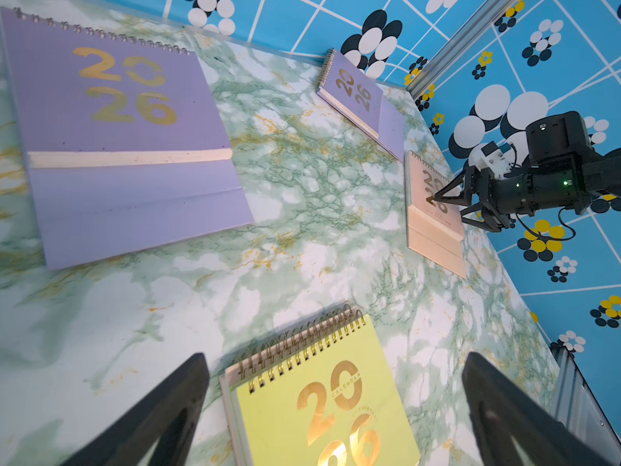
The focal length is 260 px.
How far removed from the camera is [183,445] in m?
0.09

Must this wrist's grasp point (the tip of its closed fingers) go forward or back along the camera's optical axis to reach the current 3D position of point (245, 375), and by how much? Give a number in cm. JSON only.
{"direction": "forward", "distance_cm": 12.4}

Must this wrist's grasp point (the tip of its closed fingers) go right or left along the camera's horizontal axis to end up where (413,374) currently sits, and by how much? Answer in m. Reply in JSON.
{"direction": "right", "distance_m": 0.123}

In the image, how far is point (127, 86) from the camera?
25.6cm

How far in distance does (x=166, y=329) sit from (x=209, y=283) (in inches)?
1.78

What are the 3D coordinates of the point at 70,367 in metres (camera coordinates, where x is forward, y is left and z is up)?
(0.186, 0.154, -0.081)

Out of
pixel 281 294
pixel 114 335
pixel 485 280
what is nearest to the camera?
pixel 114 335

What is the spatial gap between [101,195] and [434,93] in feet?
2.60

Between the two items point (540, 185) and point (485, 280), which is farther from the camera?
point (485, 280)

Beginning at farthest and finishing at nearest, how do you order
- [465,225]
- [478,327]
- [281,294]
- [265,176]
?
[465,225] → [478,327] → [265,176] → [281,294]

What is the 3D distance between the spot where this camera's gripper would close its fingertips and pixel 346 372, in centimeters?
17.5

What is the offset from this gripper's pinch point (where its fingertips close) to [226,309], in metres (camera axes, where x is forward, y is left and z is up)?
(0.148, 0.082, -0.018)

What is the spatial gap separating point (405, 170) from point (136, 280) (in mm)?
462

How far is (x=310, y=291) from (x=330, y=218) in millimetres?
102

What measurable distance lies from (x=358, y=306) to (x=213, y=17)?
433mm

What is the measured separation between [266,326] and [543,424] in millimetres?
222

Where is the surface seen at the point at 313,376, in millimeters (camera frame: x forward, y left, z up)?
(235, -5, -117)

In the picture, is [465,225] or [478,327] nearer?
[478,327]

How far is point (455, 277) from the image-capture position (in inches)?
18.06

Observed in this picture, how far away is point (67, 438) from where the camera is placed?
176mm

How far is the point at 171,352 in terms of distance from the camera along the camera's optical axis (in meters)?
0.21

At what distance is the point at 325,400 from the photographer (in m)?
0.23

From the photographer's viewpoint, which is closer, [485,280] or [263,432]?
[263,432]

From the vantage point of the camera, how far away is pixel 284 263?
292 millimetres

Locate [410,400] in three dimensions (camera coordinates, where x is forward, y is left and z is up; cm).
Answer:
(31.0, -12.0, -18.5)

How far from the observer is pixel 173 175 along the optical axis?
0.850 feet

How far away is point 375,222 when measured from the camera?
15.76 inches
